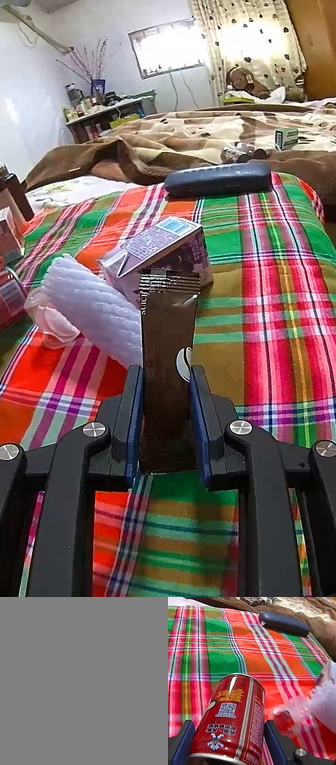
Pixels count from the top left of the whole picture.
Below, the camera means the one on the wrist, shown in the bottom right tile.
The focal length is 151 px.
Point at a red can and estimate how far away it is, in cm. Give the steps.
Pixel: (232, 720)
Edge pixels: (202, 718), (263, 739)
Size in pixels = √((263 - 202)² + (739 - 718)²) = 65 px
Physical size ≈ 4.6 cm
Distance = focal length · physical size / size in pixels = 151 · 4.6 / 65 = 10.7 cm
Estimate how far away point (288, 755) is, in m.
0.074
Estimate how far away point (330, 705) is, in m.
0.136
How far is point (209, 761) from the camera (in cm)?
9.4
